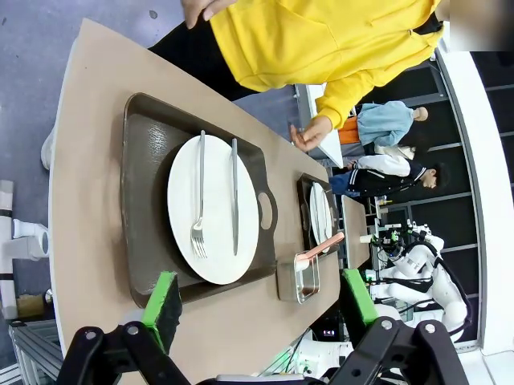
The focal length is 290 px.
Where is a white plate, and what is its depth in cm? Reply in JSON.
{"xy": [222, 268], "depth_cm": 48.1}
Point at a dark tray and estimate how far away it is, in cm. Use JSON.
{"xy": [157, 128], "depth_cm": 41.8}
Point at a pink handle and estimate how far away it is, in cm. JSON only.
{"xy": [334, 240], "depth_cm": 70.5}
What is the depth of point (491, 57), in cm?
322.4
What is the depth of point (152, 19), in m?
1.631
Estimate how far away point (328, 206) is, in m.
1.194
